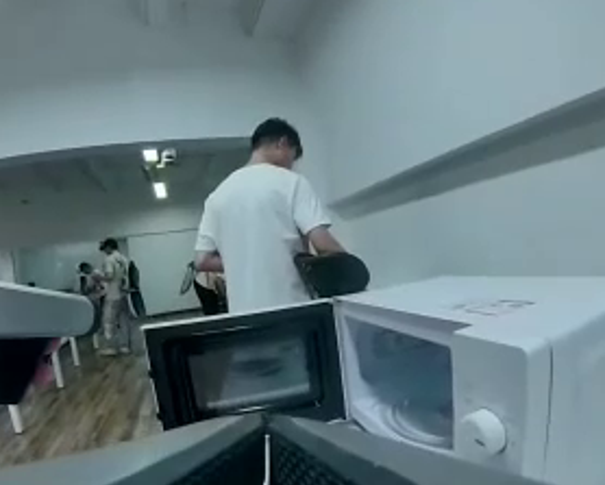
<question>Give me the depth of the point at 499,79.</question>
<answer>About 121.5 centimetres.</answer>
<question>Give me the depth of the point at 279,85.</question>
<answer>About 291.9 centimetres.</answer>
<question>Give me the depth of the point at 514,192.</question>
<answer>About 136.6 centimetres.</answer>
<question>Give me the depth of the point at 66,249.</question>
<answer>About 470.2 centimetres.</answer>
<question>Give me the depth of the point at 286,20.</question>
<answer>About 273.0 centimetres.</answer>
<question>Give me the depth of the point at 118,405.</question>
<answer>About 254.8 centimetres.</answer>
